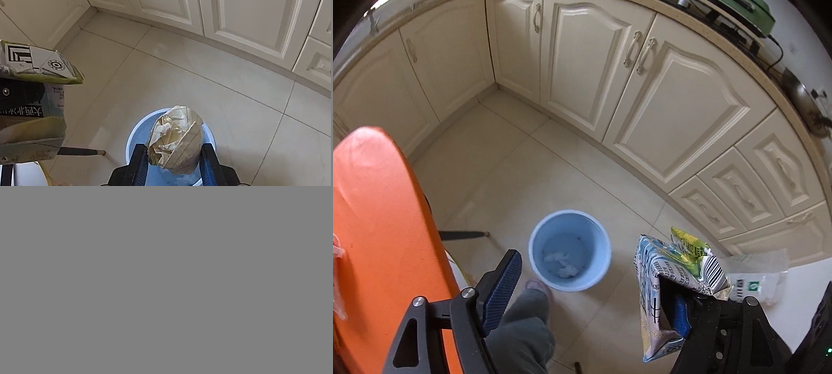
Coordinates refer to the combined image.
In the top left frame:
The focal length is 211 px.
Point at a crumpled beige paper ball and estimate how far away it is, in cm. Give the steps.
Position in the image: (176, 141)
Endpoints: (168, 170), (183, 106)
Size in the image = √((183 - 168)² + (170 - 106)²) = 66 px
Actual size ≈ 3.7 cm
Distance = focal length × actual size / size in the image = 211 × 3.7 / 66 = 11.8 cm
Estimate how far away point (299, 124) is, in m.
0.750
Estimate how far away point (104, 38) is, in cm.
118.9
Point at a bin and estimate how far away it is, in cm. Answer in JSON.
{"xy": [138, 127], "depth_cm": 60.0}
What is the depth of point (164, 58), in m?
1.025
